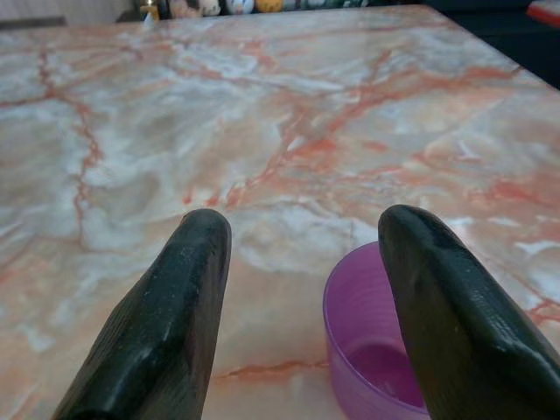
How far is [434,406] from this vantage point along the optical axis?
0.07 meters

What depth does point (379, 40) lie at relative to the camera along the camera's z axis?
0.60 m

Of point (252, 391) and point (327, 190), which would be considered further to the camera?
point (327, 190)

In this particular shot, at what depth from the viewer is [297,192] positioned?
0.32 metres

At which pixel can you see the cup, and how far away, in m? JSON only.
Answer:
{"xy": [373, 364], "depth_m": 0.202}

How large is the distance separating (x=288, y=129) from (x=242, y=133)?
5.0 centimetres

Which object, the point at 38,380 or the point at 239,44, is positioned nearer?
the point at 38,380

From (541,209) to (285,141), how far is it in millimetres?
238

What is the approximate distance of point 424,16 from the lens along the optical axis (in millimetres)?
698

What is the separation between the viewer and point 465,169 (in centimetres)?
33.3

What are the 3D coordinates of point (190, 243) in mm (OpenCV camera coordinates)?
(-20, 7, 77)

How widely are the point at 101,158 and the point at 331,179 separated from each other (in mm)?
236

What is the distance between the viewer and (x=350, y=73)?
1.640 feet

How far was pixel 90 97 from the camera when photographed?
47.3cm

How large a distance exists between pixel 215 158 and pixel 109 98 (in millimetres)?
217

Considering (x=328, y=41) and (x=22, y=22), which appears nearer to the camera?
(x=328, y=41)

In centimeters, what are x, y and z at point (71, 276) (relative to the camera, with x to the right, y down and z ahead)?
(-15.3, 4.7, 25.8)

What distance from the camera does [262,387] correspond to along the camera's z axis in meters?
0.20
